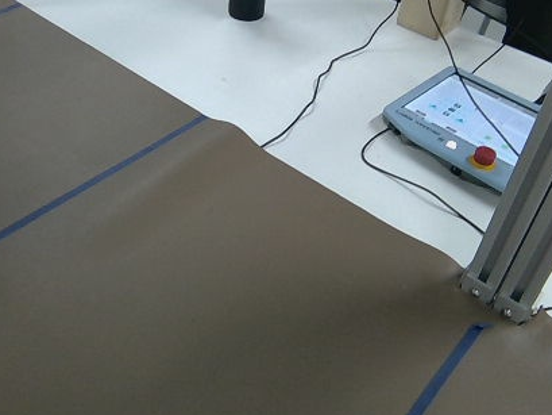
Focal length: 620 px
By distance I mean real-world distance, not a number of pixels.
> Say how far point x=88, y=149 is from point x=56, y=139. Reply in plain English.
4.4 cm or so.
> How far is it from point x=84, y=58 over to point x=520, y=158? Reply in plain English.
About 60.5 cm.
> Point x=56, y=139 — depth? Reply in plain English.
I'd estimate 72.1 cm.
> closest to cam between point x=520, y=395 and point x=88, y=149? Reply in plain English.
Point x=520, y=395 sits closer.
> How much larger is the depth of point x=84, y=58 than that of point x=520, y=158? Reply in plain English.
Around 35.6 cm deeper.
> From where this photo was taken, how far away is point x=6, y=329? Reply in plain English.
I'd estimate 53.6 cm.
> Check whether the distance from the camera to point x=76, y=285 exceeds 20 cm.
yes
